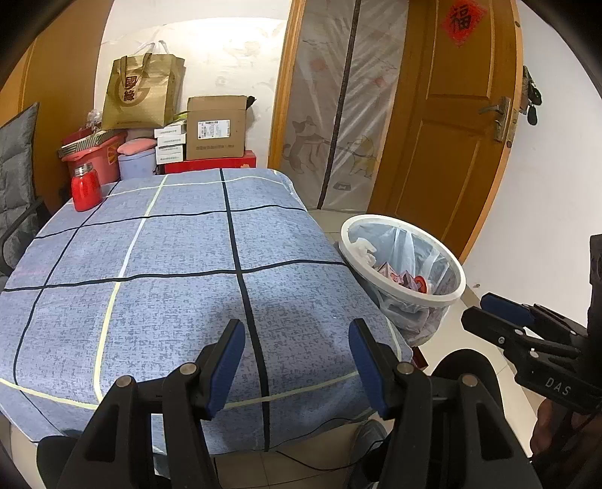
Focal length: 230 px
Input: Report the depth difference of the spot at pixel (278, 185) with respect to the spot at pixel (429, 337). In cm, please. Format: JSON
Output: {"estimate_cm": 19.9}
Input: Report the depth difference of the spot at pixel (386, 202) with respect to the spot at pixel (290, 460). In cm, please. Format: JSON
Output: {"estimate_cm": 102.0}
Input: Report the depth difference of the spot at pixel (349, 194) with respect to the spot at pixel (421, 388). In cm, please. Format: JSON
Output: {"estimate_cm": 158.7}
Input: What's the camera's distance to the spot at pixel (431, 355) (cm)? Format: JSON
Output: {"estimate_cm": 79.2}
